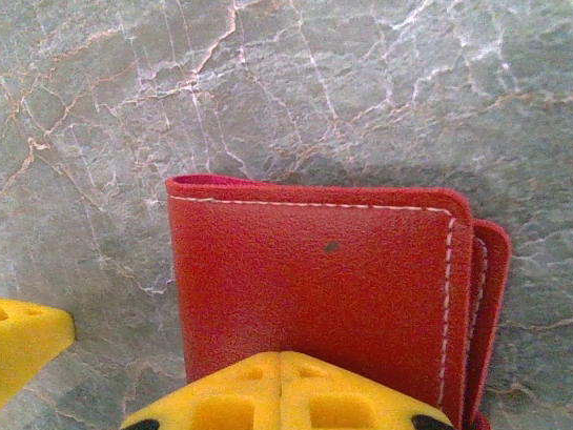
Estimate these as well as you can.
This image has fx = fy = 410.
- Depth to pixel x=490, y=349, please. Report lengths in m. Answer in a sentence.
- The z-distance from the camera to pixel x=490, y=349 is 0.081 meters.
- What's the depth to pixel x=164, y=198, in m? Answer in a sentence.
- From the lens, pixel x=164, y=198 is about 0.124 meters away.
- Where along the depth axis is pixel x=118, y=351, counting from the camera, in m? Answer in a sentence.
- The estimated depth of pixel x=118, y=351 from the camera is 0.158 meters.
